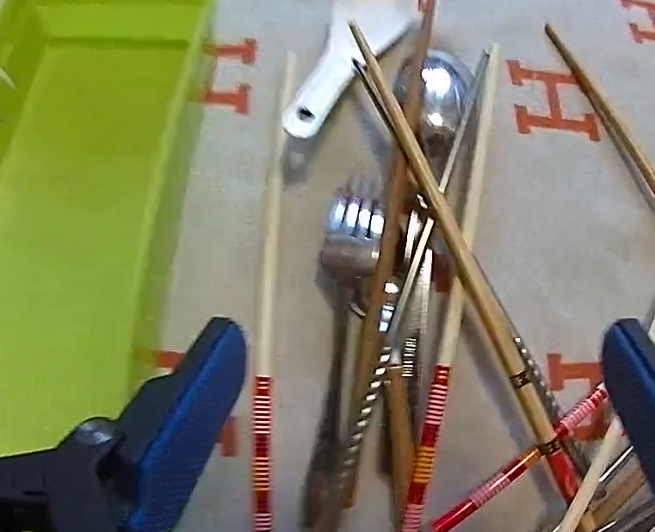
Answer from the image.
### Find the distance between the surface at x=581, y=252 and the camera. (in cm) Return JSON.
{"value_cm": 22}

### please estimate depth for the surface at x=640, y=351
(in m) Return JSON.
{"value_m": 0.09}

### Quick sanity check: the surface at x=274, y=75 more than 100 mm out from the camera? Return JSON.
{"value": true}

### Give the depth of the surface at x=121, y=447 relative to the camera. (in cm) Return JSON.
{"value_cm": 8}

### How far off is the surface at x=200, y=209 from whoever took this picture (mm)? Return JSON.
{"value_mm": 229}

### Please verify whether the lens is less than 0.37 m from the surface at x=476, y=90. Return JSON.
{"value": true}

